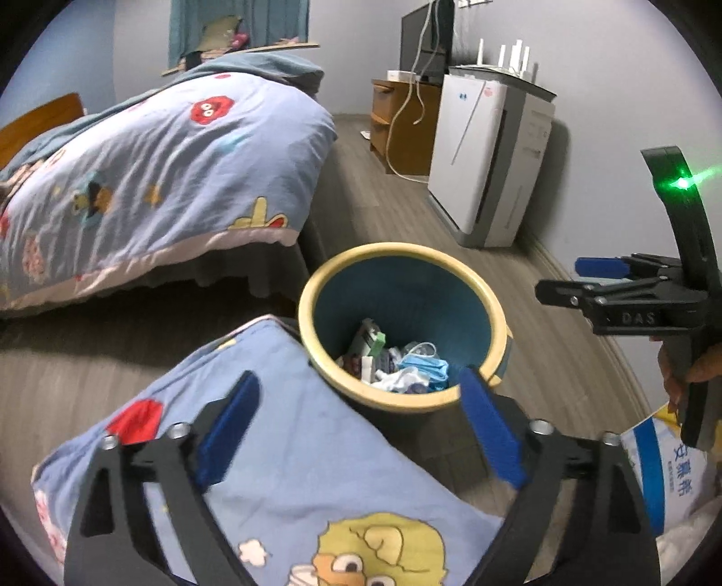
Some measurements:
Question: Tell me if the wooden cabinet @ 401,121 is farther away than the blue cartoon quilt @ 149,180.
Answer: yes

Question: I need to know which is nearer the camera, the blue face mask @ 427,365 or the round bin @ 312,288.
Answer: the round bin

Question: is the spot at 352,190 further away than 50 cm from cam
Answer: yes

Question: Out of the spot at 276,268 and the spot at 296,443, which one is the farther away?
Answer: the spot at 276,268

Question: For this photo, is the spot at 310,482 or the spot at 196,346 closer to the camera?
Answer: the spot at 310,482

Question: Using depth, how far is the spot at 352,190 from the blue cartoon quilt @ 149,180?
Answer: 92.6 cm

